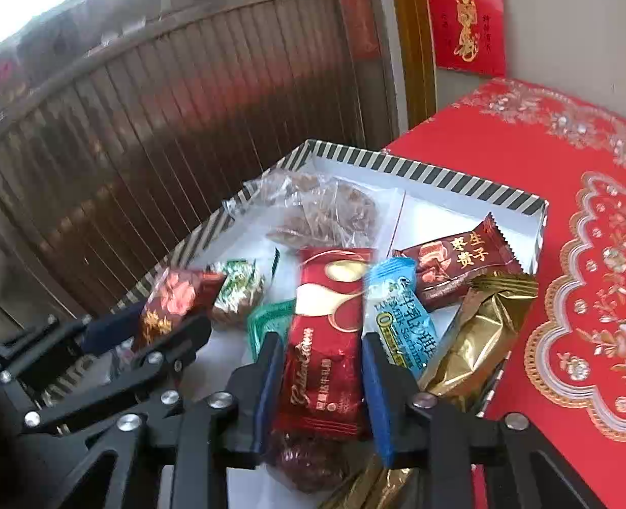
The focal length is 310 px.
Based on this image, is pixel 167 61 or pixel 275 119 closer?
pixel 167 61

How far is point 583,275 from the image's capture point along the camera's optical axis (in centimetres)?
16.6

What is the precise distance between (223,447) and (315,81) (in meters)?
0.542

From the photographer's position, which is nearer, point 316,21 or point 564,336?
point 564,336

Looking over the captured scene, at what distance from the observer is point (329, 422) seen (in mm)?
100

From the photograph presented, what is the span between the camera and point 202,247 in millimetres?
240

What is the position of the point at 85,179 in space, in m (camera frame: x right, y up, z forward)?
(-0.281, 0.093, 0.303)

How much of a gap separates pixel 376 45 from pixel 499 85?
0.258 metres

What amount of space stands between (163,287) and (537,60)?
2.271 feet

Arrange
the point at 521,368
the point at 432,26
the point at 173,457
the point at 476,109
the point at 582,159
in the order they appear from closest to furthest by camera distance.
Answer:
the point at 173,457 → the point at 521,368 → the point at 582,159 → the point at 476,109 → the point at 432,26

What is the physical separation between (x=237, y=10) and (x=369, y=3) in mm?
293

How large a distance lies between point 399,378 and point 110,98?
40.1 centimetres

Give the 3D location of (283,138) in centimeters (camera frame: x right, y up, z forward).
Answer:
(-4.9, 19.3, 49.3)

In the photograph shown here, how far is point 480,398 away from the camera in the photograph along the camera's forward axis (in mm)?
111

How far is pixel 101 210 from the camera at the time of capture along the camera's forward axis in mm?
335

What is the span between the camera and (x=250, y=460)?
62 millimetres

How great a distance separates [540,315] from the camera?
160 mm

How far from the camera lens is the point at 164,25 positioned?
275 mm

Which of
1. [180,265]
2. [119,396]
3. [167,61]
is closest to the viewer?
[119,396]

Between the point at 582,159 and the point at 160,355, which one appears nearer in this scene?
the point at 160,355

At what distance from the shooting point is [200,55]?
333 mm

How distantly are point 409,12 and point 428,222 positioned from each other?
0.542 m

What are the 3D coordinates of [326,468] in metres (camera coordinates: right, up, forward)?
(0.005, -0.091, 0.111)
